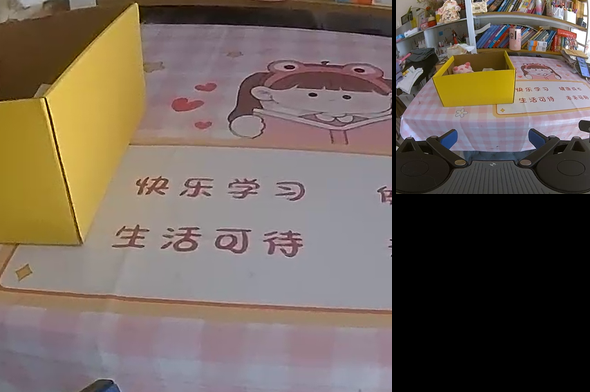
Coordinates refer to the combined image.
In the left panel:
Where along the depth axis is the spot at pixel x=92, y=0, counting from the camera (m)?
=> 0.798m
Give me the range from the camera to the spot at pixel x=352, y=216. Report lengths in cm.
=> 37.4cm
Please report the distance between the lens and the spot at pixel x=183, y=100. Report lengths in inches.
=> 21.6in
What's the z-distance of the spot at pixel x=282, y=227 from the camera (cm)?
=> 36.9cm
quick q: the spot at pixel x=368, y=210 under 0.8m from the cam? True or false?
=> true
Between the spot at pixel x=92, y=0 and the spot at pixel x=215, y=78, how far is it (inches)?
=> 13.3in
